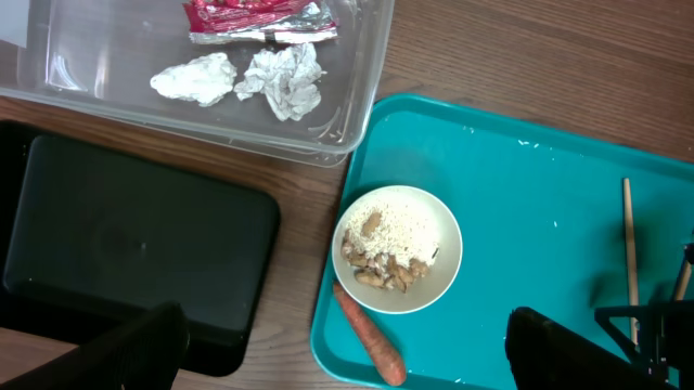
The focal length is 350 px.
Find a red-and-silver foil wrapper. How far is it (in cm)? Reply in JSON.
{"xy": [307, 26], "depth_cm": 30.8}
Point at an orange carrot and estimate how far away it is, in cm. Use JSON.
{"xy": [388, 363], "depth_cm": 35.1}
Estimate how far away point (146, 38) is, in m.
0.334
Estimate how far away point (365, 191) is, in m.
0.360
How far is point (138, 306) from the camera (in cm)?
36.0
